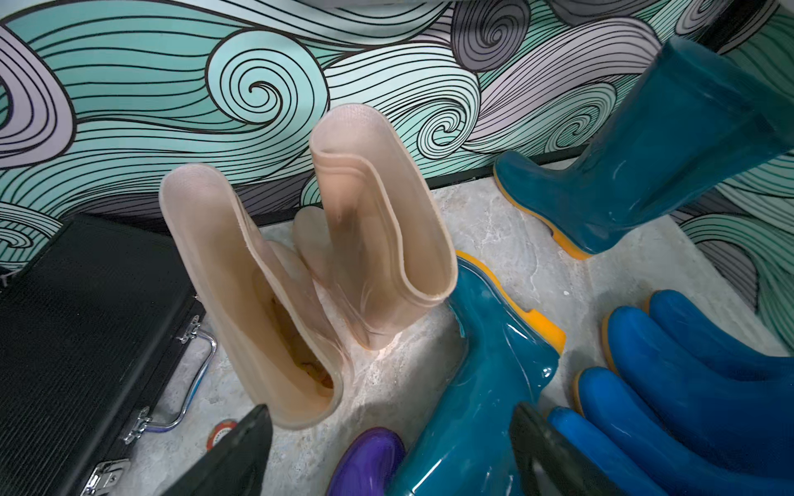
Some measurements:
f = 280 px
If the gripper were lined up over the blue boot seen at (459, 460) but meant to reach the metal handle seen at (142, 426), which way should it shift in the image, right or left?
Left
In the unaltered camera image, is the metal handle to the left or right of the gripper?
Left
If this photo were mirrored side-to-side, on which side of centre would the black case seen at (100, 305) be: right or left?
Right
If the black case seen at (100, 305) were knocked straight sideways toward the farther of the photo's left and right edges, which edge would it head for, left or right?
Right
